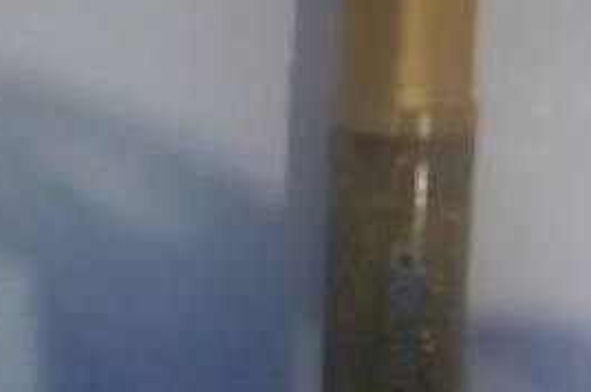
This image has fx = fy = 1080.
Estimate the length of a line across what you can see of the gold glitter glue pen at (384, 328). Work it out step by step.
Physical size ≈ 1.3 cm
Edge pixels: (327, 326), (462, 333)
Size in the image = √((462 - 327)² + (333 - 326)²) = 135 px
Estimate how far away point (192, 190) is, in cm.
10.4
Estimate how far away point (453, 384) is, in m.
0.104
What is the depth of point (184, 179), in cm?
10.4
